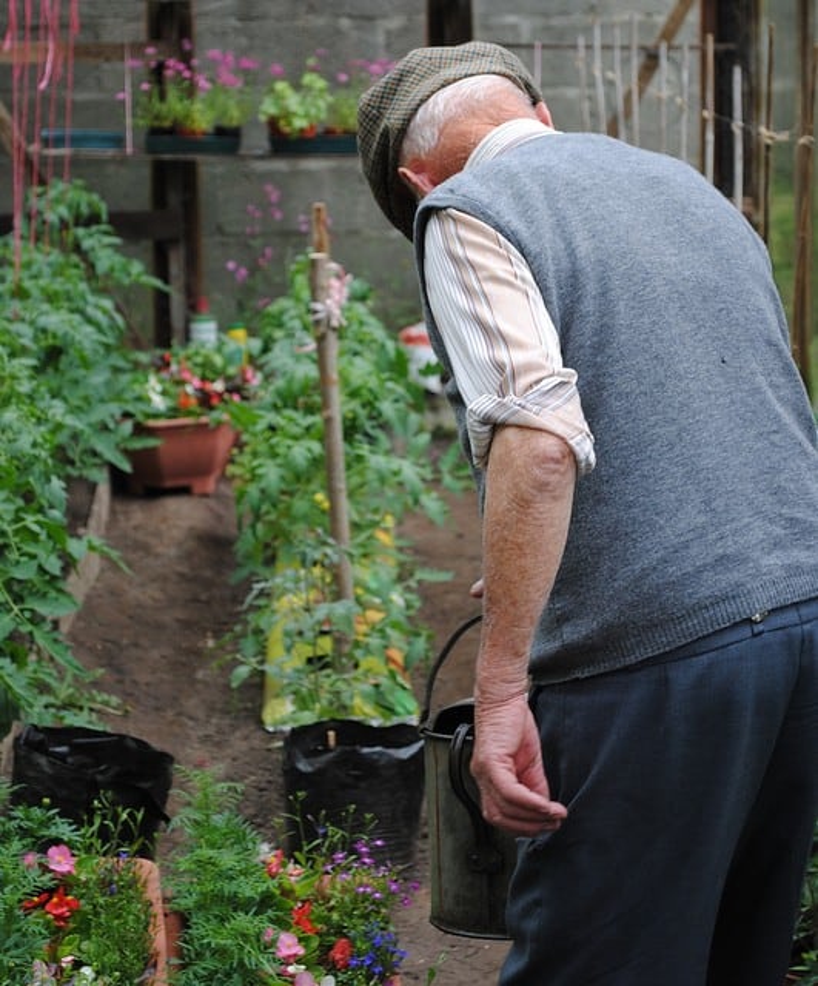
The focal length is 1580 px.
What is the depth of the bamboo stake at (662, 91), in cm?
528.1
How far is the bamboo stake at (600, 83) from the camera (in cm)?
529.1
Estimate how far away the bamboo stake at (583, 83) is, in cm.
566.0
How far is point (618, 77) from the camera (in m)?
5.271
